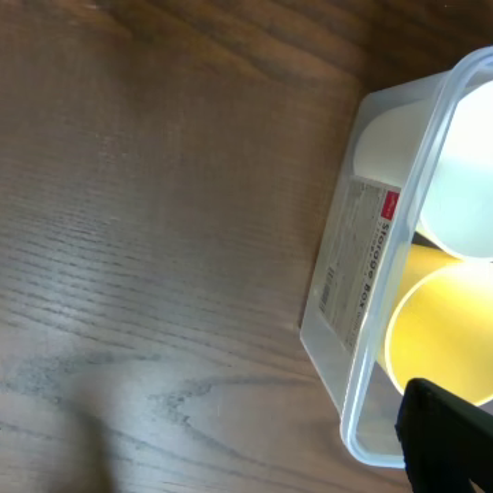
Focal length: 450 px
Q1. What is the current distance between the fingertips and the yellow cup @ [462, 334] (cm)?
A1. 20.5 cm

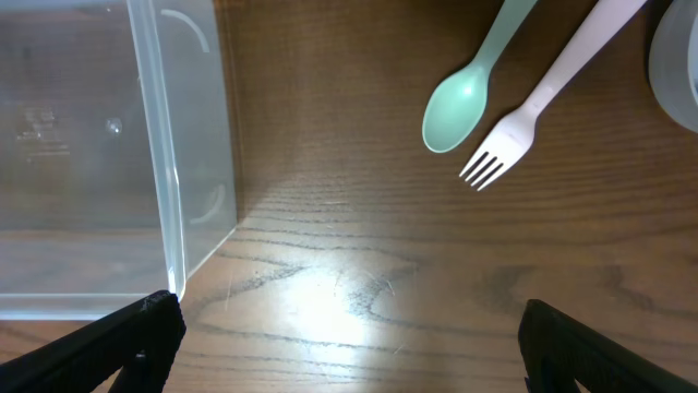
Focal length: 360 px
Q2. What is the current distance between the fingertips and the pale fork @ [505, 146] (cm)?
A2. 17.4 cm

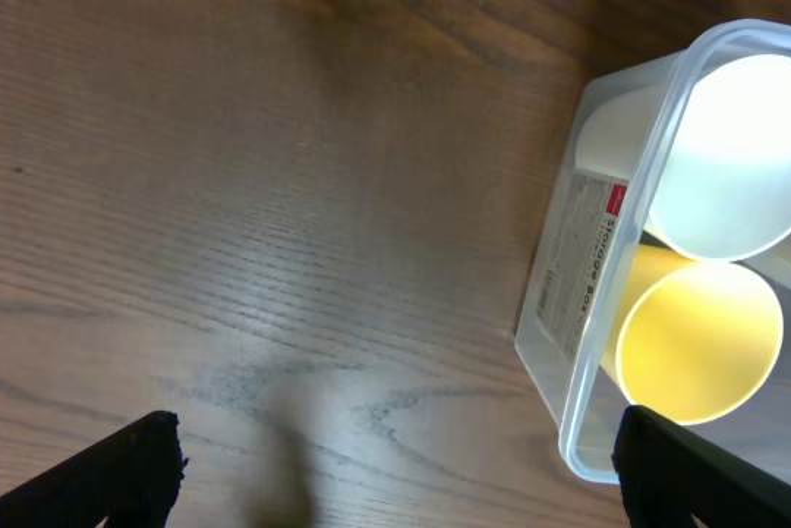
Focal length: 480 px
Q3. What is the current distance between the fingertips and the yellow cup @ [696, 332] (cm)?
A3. 20.6 cm

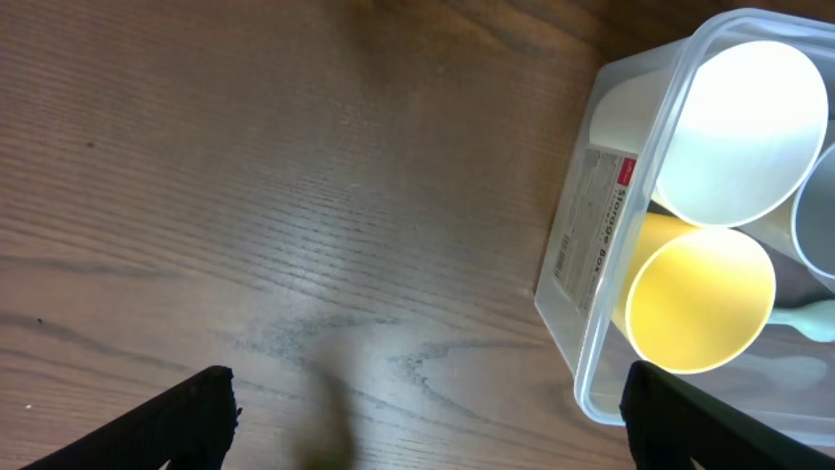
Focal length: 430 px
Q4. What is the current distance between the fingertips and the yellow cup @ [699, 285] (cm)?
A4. 20.6 cm

